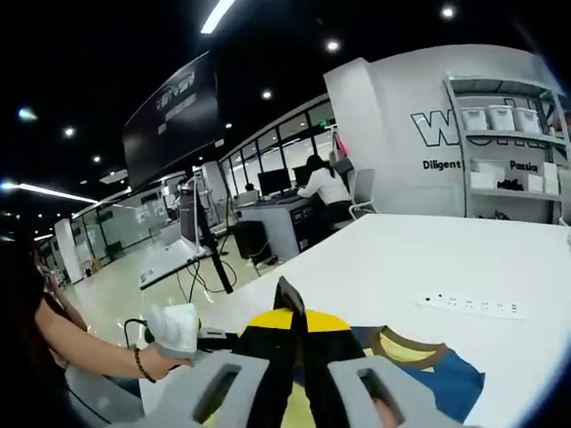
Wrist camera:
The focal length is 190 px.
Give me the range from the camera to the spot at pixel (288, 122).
3.83 m
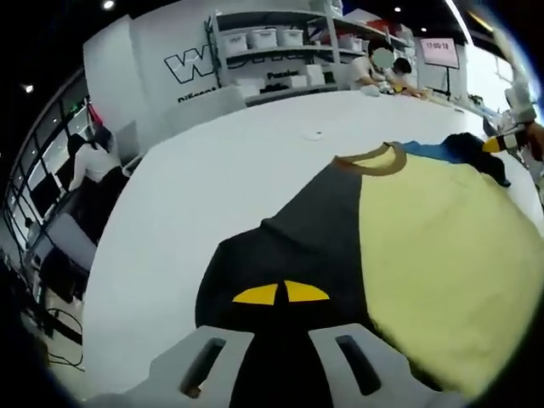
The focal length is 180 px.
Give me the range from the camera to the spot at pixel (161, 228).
0.20 m
